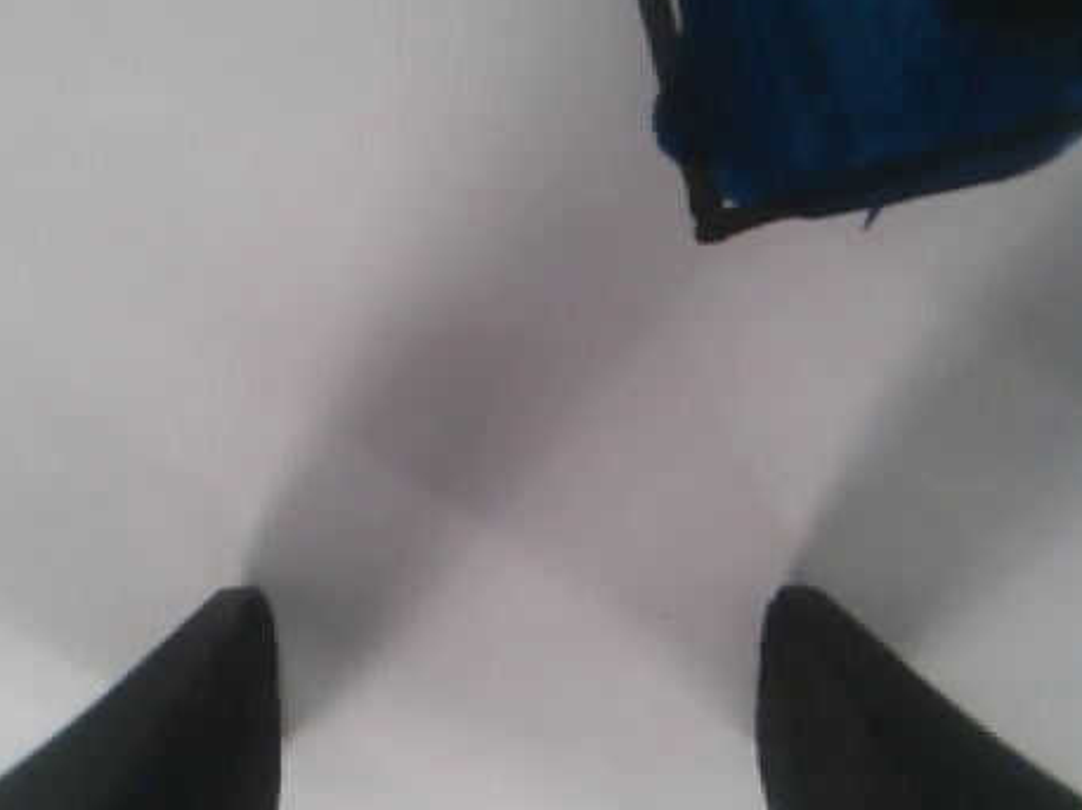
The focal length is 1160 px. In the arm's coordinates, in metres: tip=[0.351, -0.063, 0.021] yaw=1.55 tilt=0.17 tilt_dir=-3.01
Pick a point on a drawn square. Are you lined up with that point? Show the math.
Drawn square: at (861, 41)
Where the gripper would land: (517, 667)
Offset right in the image ≈ 0.030 m
Offset up in the image ≈ 0.063 m
Image right, in the arm's axes = (cos(yaw), sin(yaw)) = (cos(1.55), sin(1.55)) = (0.021, 1.000)
Image up, in the arm's axes = (-sin(yaw), cos(yaw)) = (-1.000, 0.021)
Move = offset right × image right + offset up × image up = 0.030 × (0.021, 1.000) + 0.063 × (-1.000, 0.021) = (-0.062, 0.031) m
New position = tip + move = (0.351, -0.063) + (-0.062, 0.031) = (0.289, -0.032) m
Distance to move = √((-0.062)² + 0.031²) = 0.069 m
Lined up (within 0.02 m)? 0.069 ≥ 0.02, so no
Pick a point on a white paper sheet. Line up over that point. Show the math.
White paper sheet: at (107, 204)
Where the gripper would land: (517, 667)
Offset right in the image ≈ -0.040 m
Offset up in the image ≈ 0.048 m
Image right, in the arm's axes = (cos(yaw), sin(yaw)) = (cos(1.55), sin(1.55)) = (0.021, 1.000)
Image up, in the arm's axes = (-sin(yaw), cos(yaw)) = (-1.000, 0.021)
Move = offset right × image right + offset up × image up = -0.040 × (0.021, 1.000) + 0.048 × (-1.000, 0.021) = (-0.049, -0.039) m
New position = tip + move = (0.351, -0.063) + (-0.049, -0.039) = (0.302, -0.102) m
Distance to move = √((-0.049)² + (-0.039)²) = 0.063 m
Already lined up (within 0.02 m)? 0.063 ≥ 0.02, so no
